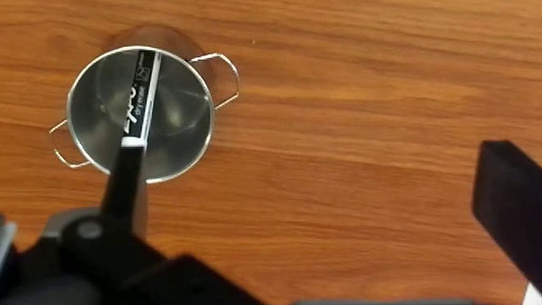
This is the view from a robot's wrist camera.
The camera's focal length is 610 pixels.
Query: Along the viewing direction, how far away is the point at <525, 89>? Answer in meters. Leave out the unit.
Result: 0.458
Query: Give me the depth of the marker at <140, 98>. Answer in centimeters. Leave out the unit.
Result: 39.7
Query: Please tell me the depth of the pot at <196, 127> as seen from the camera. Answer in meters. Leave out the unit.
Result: 0.430
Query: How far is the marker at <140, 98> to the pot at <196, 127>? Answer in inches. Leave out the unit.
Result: 2.0
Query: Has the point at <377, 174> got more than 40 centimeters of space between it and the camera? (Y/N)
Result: Y
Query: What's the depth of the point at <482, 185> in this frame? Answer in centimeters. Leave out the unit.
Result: 16.9
